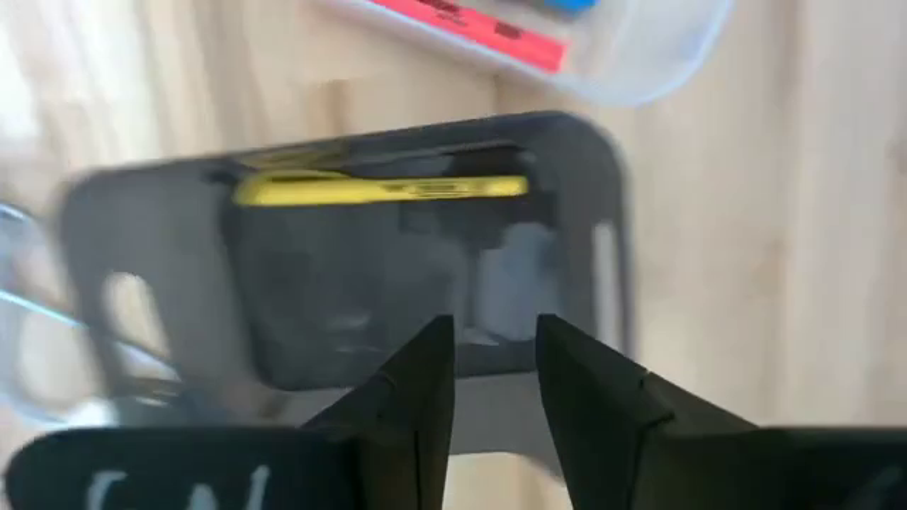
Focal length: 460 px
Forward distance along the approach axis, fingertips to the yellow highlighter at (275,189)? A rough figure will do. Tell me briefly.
5 in.

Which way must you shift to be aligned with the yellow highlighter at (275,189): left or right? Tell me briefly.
Left, no doubt.

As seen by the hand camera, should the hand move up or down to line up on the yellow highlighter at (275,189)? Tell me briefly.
Needs to go up.

